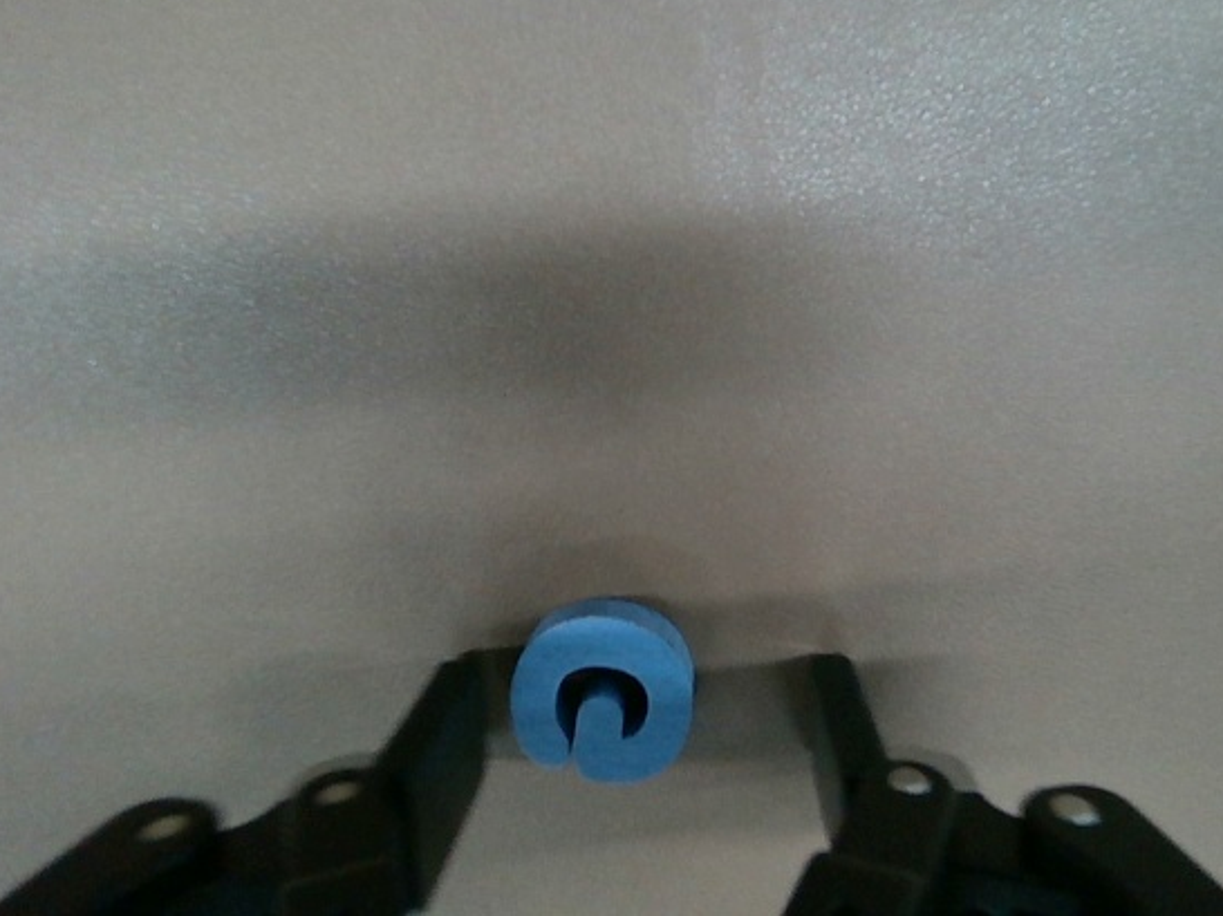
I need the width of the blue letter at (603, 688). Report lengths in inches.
1.2 in
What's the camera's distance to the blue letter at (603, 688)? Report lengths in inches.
5.8 in
